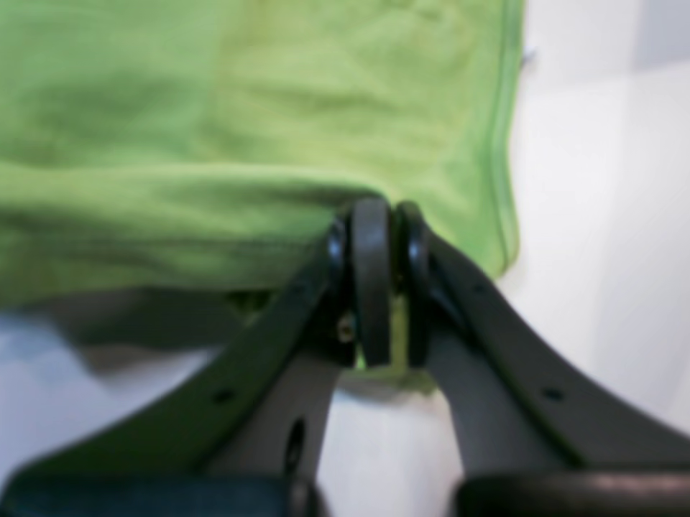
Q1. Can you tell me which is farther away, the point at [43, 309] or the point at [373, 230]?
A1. the point at [43, 309]

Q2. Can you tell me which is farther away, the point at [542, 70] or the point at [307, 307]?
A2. the point at [542, 70]

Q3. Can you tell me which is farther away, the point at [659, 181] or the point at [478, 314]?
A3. the point at [659, 181]

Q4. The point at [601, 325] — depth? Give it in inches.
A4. approximately 7.7 in

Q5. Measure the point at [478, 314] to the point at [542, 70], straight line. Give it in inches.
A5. approximately 7.1 in

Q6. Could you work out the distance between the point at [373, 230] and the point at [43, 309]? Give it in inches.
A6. approximately 5.4 in

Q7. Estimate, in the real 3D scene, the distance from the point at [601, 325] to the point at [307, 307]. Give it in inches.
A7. approximately 7.3 in

